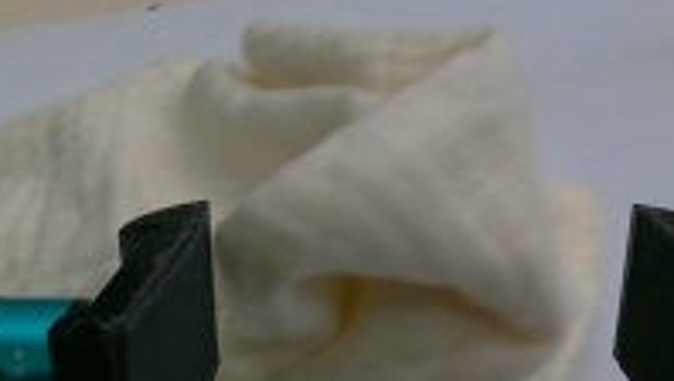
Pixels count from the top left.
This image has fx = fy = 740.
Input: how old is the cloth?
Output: Can't tell the cloth's age from a photo.
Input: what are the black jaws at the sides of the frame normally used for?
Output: Gripping and holding objects.
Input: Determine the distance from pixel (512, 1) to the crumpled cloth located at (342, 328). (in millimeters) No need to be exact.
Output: About 185mm
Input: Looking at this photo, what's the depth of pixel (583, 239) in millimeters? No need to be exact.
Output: About 206mm
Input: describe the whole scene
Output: A cream-colored cloth lies bunched up and folded on a pale surface, filling much of the view. Two black gripper fingers show at the left and right, with a teal part beside the left one. The image is a bit blurry.
